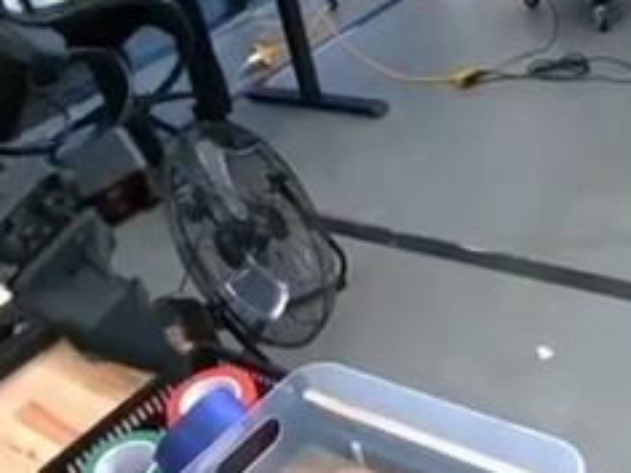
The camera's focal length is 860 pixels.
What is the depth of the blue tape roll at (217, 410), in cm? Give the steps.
Real size ~ 6.6 cm
Opposite edges: (159, 464), (233, 395)
Apparent size = sqrt((233 - 159)**2 + (464 - 395)**2) = 101 px
Depth = focal length * real size / apparent size = 860 * 6.6 / 101 = 56.2 cm
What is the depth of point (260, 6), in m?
4.715
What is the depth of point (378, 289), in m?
2.374
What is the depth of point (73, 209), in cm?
45.2
